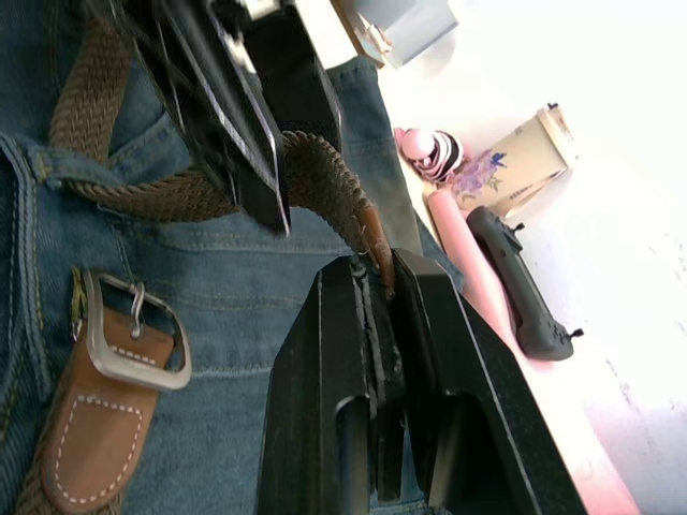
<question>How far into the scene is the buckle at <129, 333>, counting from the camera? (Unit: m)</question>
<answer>0.128 m, roughly.</answer>
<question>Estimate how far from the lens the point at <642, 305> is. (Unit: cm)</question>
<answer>The camera is 49.5 cm from the point at <642, 305>.</answer>
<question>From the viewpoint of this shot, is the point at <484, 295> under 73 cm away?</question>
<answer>Yes.</answer>
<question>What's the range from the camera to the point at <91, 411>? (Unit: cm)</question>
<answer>About 11.2 cm from the camera.</answer>
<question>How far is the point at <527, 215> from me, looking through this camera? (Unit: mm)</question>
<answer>It's 601 mm away.</answer>
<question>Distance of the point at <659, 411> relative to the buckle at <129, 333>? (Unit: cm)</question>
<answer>It comes to 55.3 cm.</answer>
